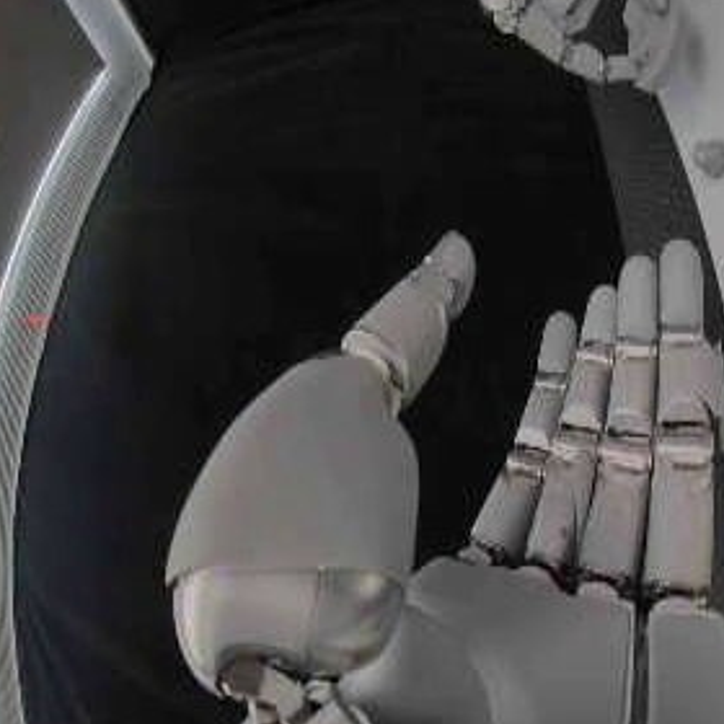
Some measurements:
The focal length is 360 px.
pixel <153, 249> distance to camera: 109 centimetres.
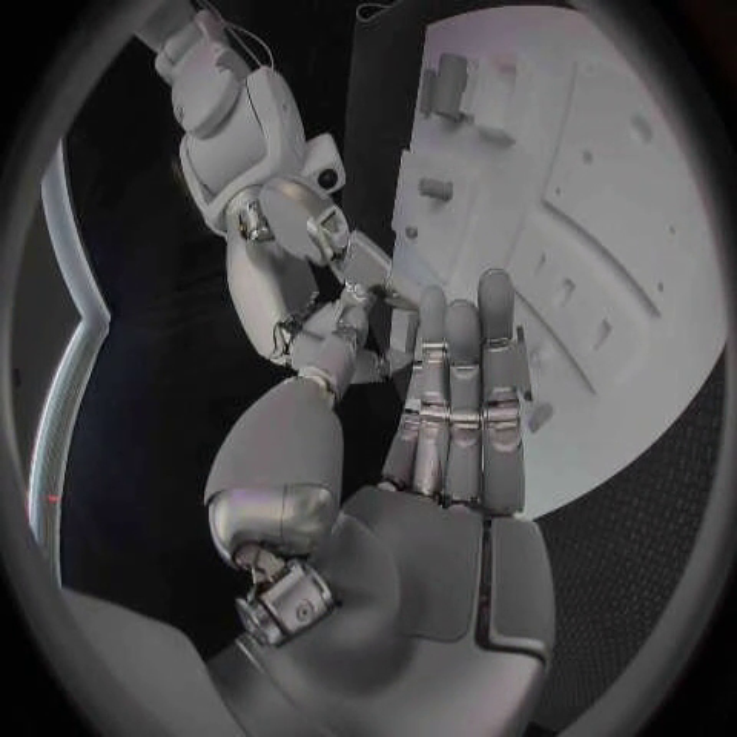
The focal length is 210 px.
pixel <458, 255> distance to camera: 21 centimetres.
